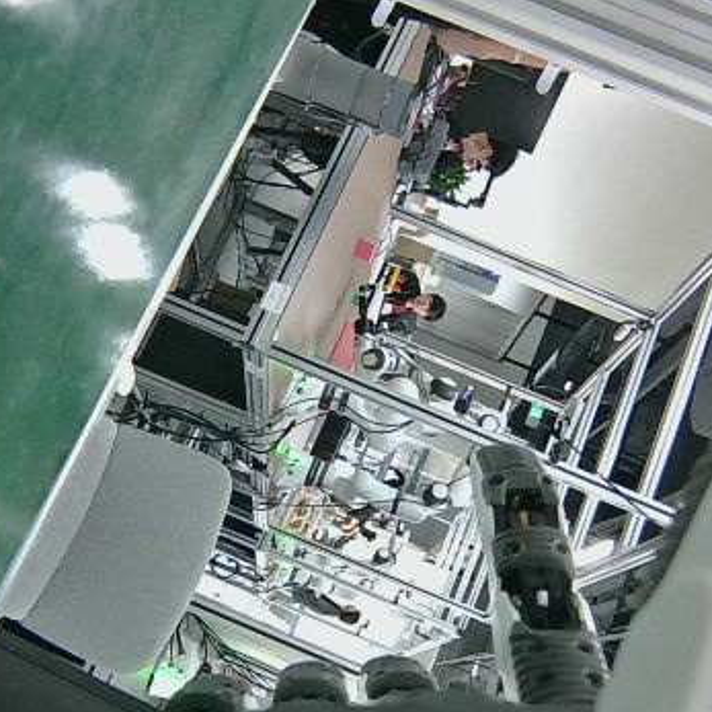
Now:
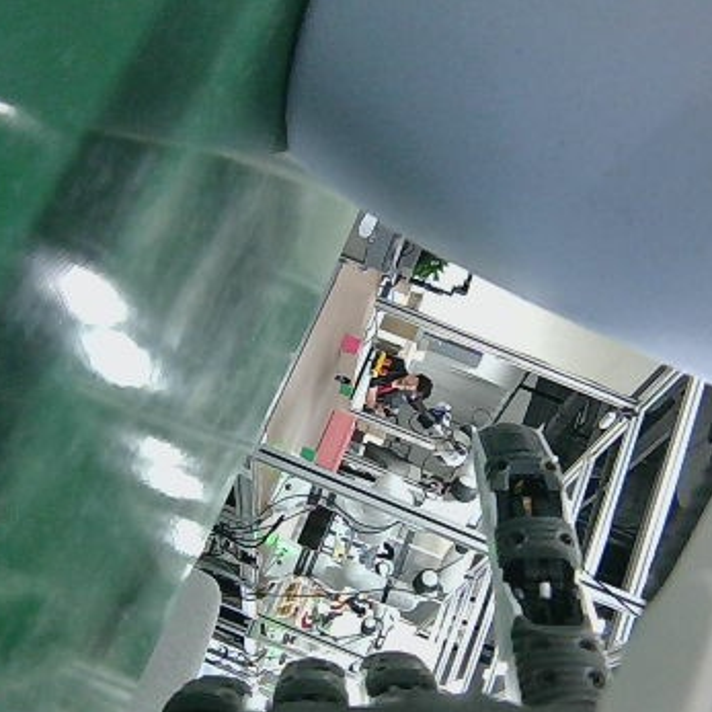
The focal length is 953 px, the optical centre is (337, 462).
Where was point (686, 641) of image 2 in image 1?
on the gripper
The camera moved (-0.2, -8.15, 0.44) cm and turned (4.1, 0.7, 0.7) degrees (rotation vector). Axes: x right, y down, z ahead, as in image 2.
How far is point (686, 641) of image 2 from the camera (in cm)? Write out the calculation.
In image 1: it moves with the camera, so can't triangulate
Depth ≈ 7.7 cm
